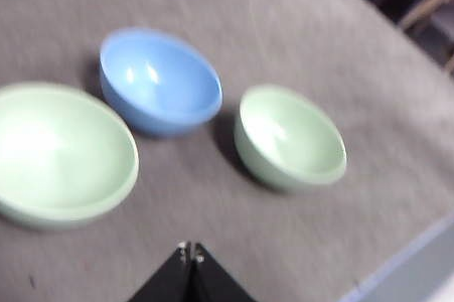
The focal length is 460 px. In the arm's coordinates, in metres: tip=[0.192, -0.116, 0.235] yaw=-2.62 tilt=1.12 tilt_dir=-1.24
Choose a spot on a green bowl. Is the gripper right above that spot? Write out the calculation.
Green bowl: at (49, 154)
Spot straight below the gripper: below the picture
Gap right in the picture ≈ -0.053 m
Gap up in the picture ≈ 0.219 m
Picture right, in the arm's axes = (cos(yaw), sin(yaw)) = (cos(-2.62), sin(-2.62)) = (-0.867, -0.498)
Picture up, in the arm's axes = (-sin(yaw), cos(yaw)) = (0.498, -0.867)
Move = gap right × picture right + gap up × picture up = -0.053 × (-0.867, -0.498) + 0.219 × (0.498, -0.867) = (0.155, -0.163) m
Target = tip + move = (0.192, -0.116) + (0.155, -0.163) = (0.347, -0.279) m
Length of the move = √(0.155² + (-0.163)²) = 0.225 m
Lined up (within 0.02 m)? 0.225 ≥ 0.02, so no
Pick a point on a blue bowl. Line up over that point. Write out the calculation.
Blue bowl: at (160, 80)
Spot straight below the gripper: below the picture
Gap right in the picture ≈ 0.046 m
Gap up in the picture ≈ 0.371 m
Picture right, in the arm's axes = (cos(yaw), sin(yaw)) = (cos(-2.62), sin(-2.62)) = (-0.867, -0.498)
Picture up, in the arm's axes = (-sin(yaw), cos(yaw)) = (0.498, -0.867)
Move = gap right × picture right + gap up × picture up = 0.046 × (-0.867, -0.498) + 0.371 × (0.498, -0.867) = (0.145, -0.345) m
Target = tip + move = (0.192, -0.116) + (0.145, -0.345) = (0.337, -0.461) m
Length of the move = √(0.145² + (-0.345)²) = 0.374 m
Lined up to begin with (within 0.02 m)? 0.374 ≥ 0.02, so no
